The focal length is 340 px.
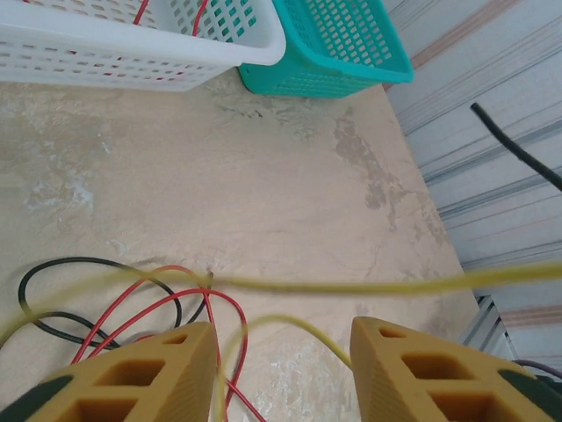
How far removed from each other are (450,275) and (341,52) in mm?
405

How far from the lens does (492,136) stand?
610 mm

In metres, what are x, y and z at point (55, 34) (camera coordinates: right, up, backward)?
(-0.104, 0.082, -0.159)

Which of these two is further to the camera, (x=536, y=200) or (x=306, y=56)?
(x=536, y=200)

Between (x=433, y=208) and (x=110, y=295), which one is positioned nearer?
(x=110, y=295)

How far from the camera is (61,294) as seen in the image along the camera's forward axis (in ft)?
0.698

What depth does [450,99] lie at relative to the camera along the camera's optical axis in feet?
2.121

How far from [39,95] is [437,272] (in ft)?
1.830

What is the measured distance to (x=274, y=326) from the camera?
30.9 cm

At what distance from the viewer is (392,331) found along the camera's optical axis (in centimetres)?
8.1

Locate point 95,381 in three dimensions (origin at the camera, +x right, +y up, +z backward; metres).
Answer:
(-0.035, -0.033, -0.064)

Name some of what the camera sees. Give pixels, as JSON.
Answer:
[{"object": "slack yellow cable", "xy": [351, 286]}]

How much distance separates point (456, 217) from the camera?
67.3 cm

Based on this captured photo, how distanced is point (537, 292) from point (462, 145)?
0.964ft

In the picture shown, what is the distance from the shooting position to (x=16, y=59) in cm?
20.0

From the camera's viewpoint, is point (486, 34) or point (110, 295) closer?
point (110, 295)

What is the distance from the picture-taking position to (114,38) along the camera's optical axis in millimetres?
178

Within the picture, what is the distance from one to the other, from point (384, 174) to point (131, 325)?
1.415 ft
